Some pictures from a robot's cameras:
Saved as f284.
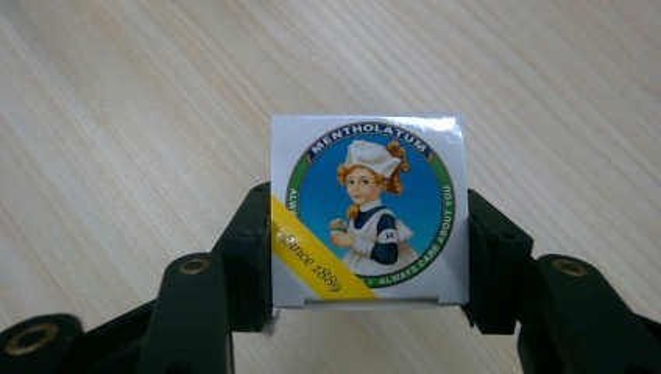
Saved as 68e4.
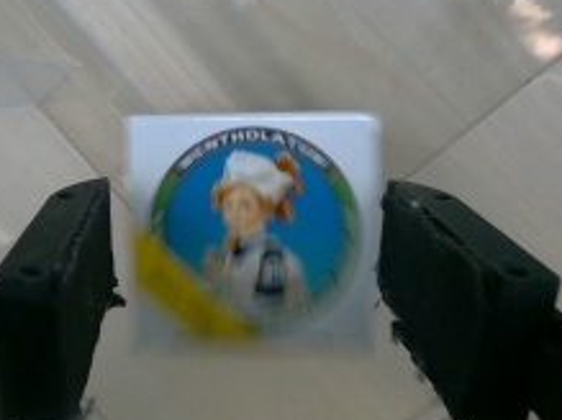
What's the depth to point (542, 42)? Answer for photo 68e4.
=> The distance from the camera to point (542, 42) is 6.6in.
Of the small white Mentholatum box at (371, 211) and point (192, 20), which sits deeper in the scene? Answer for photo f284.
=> For the small white Mentholatum box at (371, 211) versus point (192, 20), the deeper object is point (192, 20).
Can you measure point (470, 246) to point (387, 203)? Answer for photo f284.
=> Point (387, 203) lies at a distance from point (470, 246) of about 0.9in.
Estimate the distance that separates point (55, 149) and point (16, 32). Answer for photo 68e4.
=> The distance of point (55, 149) from point (16, 32) is about 1.5in.
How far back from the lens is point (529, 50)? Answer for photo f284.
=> The camera is separated from point (529, 50) by 8.3in.
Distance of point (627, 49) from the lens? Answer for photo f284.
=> The distance from the camera to point (627, 49) is 8.3in.
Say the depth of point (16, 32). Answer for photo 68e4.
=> The range from the camera to point (16, 32) is 6.3in.
